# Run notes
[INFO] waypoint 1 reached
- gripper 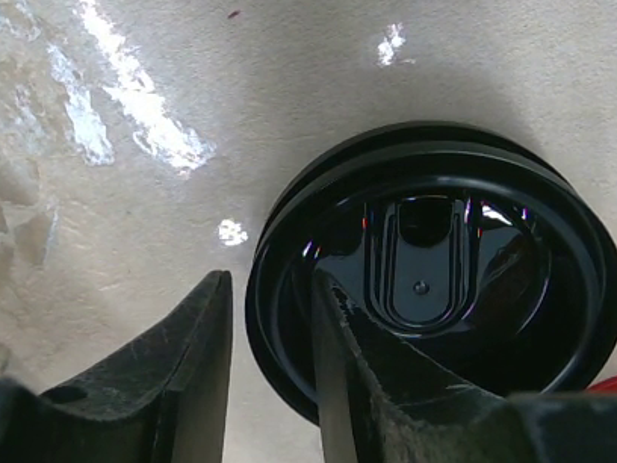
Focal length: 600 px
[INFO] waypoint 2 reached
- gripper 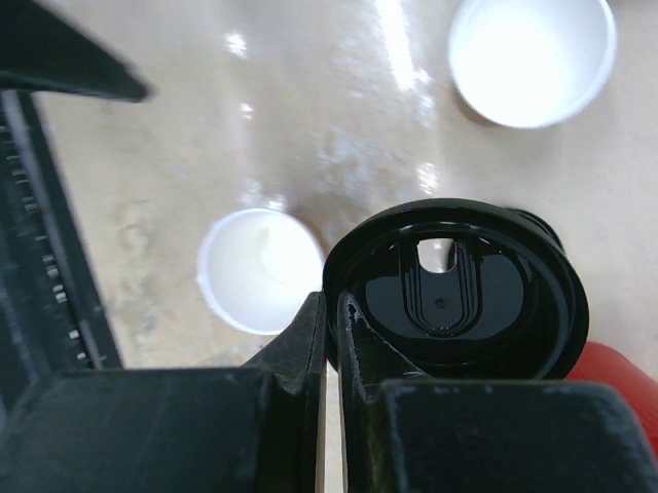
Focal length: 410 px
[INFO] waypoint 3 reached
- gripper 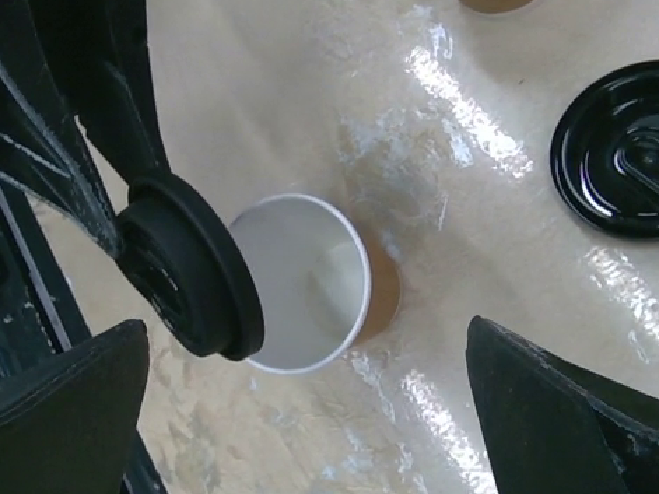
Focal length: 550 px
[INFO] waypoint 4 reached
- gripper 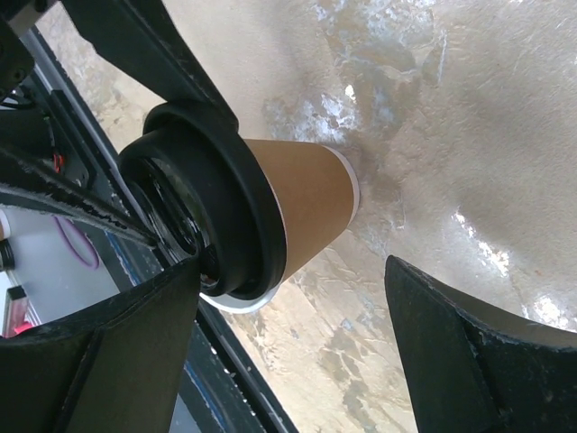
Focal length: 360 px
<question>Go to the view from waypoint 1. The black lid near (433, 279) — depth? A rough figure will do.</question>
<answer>The camera is 152 mm from the black lid near (433, 279).</answer>
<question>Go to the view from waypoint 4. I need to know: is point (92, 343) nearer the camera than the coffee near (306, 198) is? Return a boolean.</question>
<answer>True</answer>
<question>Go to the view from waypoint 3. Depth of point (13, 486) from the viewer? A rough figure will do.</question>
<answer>It's about 79 mm away.</answer>
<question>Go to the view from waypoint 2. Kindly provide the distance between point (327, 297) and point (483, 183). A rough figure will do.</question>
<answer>Just about 239 mm.</answer>
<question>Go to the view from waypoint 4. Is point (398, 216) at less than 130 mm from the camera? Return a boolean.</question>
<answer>False</answer>
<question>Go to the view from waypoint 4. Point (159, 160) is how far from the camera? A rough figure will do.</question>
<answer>Estimated at 125 mm.</answer>
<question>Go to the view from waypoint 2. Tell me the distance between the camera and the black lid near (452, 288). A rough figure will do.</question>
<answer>That's 148 mm.</answer>
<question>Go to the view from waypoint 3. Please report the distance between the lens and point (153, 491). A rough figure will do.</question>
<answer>About 399 mm.</answer>
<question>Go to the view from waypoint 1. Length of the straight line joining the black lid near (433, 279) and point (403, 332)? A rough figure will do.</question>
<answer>About 17 mm, straight-line.</answer>
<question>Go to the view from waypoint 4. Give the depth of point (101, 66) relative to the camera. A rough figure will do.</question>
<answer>About 366 mm.</answer>
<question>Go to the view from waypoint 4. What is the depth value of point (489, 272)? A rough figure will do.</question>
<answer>The depth is 185 mm.</answer>
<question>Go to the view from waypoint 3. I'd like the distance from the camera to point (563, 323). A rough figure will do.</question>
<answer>Around 296 mm.</answer>
